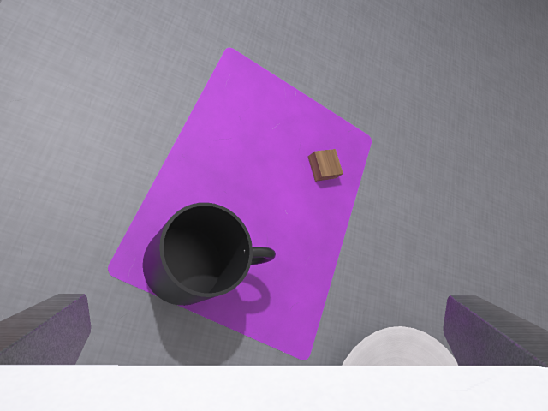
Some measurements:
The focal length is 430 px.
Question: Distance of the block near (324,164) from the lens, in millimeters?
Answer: 525 mm

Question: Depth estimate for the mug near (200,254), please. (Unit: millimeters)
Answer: 442 mm

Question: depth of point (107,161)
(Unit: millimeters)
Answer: 433 mm

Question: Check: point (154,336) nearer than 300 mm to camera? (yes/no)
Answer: No

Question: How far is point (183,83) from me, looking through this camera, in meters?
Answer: 0.495 m

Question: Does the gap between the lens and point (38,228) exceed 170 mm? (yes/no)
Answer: Yes

